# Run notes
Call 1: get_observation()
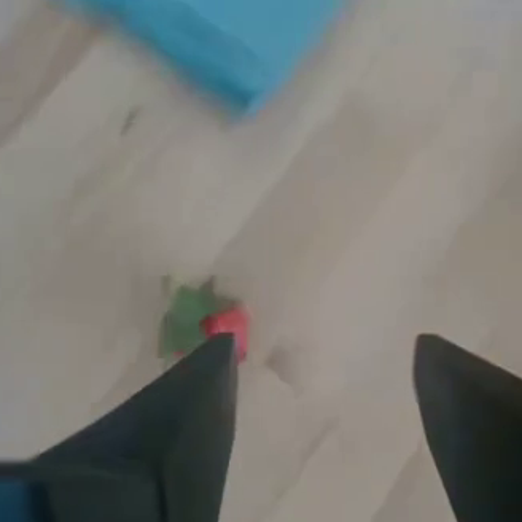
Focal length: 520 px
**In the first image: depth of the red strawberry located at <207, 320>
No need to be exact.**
223 millimetres

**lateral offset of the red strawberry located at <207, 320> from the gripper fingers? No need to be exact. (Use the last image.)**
Left by 37 millimetres

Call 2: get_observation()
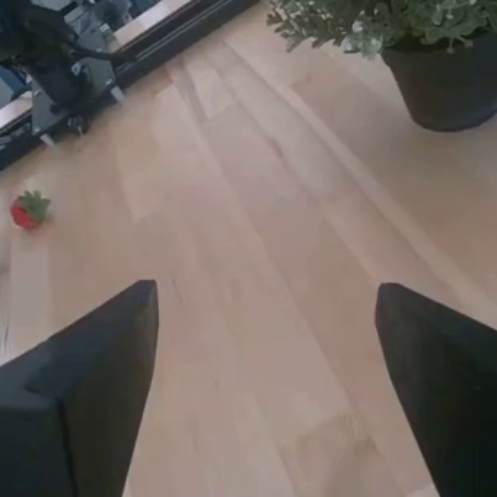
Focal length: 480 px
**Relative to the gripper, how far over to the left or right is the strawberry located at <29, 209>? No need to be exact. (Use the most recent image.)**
Left by 211 millimetres

